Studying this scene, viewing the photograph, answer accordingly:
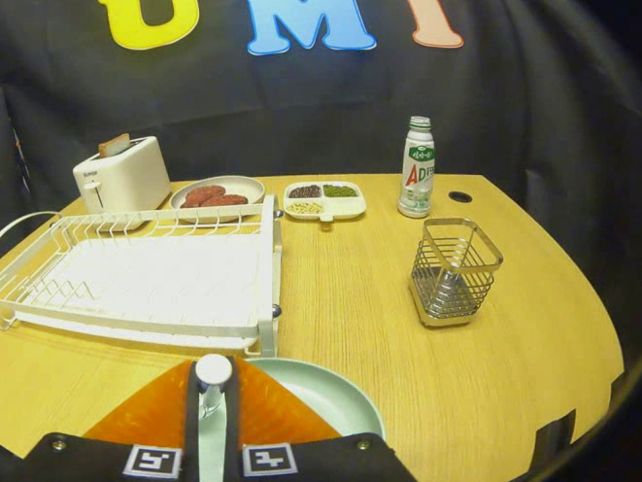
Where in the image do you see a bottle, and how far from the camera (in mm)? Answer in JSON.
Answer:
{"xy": [417, 168], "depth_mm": 534}

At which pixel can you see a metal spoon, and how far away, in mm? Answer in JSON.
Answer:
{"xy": [212, 374], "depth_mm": 111}

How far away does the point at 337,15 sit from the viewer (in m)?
0.679

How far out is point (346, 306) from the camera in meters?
0.375

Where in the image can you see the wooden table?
(491, 401)

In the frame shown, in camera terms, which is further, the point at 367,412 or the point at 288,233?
the point at 288,233

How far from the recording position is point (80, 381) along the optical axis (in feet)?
0.759

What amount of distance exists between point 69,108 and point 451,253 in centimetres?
108.1

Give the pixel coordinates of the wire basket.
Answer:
(455, 270)

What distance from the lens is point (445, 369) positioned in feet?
0.913

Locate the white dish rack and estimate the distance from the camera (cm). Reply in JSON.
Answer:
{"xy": [142, 280], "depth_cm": 40.3}

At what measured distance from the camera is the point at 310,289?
40.8 cm

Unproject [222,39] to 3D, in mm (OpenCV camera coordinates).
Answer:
(-213, -637, 679)

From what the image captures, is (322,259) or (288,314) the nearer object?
(288,314)

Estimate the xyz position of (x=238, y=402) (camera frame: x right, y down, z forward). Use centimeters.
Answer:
(-2.5, 6.7, 9.9)

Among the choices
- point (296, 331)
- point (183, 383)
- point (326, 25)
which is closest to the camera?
point (183, 383)

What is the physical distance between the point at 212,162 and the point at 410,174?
0.578 m

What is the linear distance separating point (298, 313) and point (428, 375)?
17.2 centimetres

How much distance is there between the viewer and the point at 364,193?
0.688 metres

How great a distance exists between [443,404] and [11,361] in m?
0.493

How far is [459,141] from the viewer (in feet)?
2.892

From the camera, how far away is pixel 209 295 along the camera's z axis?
381 millimetres

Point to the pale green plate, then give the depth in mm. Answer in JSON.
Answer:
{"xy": [326, 396], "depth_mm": 245}
